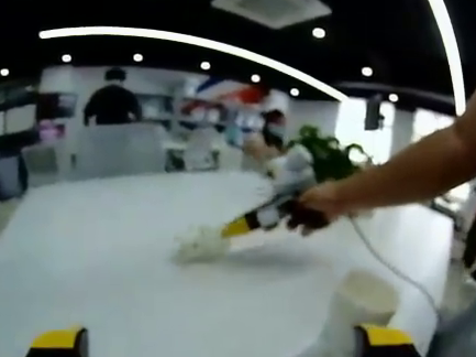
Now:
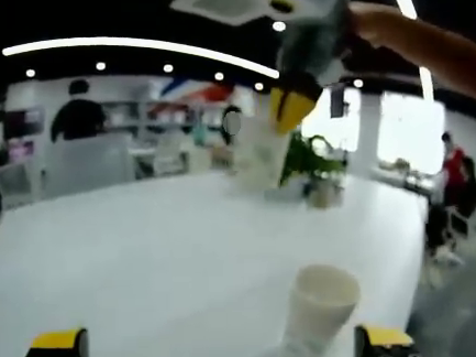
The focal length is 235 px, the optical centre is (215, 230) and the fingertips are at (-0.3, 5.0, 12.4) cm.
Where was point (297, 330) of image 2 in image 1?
[334, 334]
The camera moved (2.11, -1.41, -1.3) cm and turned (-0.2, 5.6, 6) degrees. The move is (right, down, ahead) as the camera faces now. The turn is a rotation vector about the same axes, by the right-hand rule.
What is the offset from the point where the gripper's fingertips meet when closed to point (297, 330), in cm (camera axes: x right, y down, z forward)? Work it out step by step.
Match in image 1: (334, 334)
Lens distortion: too large to triangulate
Depth ≈ 22.6 cm
Right of the camera ≈ 8.8 cm
Down from the camera ≈ 10.7 cm
Offset = (right, down, depth) - fingertips = (8.8, 10.7, 22.6) - (-0.3, 5.0, 12.4) = (9.1, 5.7, 10.2) cm
If I closed now, would that point be between the fingertips? no
